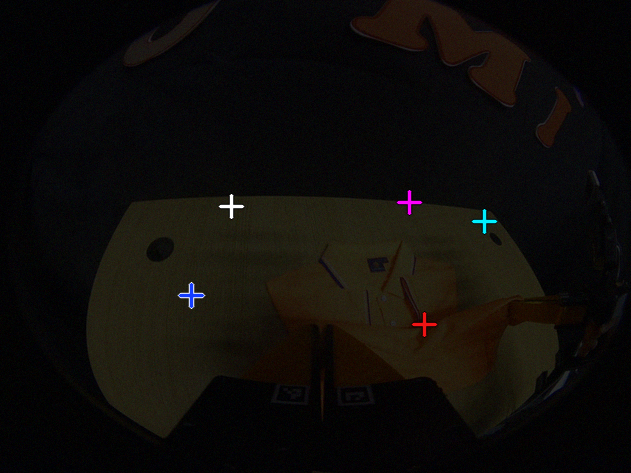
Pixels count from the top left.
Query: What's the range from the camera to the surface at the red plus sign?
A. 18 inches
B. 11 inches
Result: B.
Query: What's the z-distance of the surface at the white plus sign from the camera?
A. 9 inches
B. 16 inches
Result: B.
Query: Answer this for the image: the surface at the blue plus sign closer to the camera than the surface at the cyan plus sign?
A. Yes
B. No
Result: A.
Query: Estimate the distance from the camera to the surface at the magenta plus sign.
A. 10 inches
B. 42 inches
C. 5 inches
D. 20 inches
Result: D.
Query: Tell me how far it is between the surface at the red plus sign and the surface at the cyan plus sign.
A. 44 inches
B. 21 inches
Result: B.
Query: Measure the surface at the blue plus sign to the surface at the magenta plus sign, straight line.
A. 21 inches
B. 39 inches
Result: A.
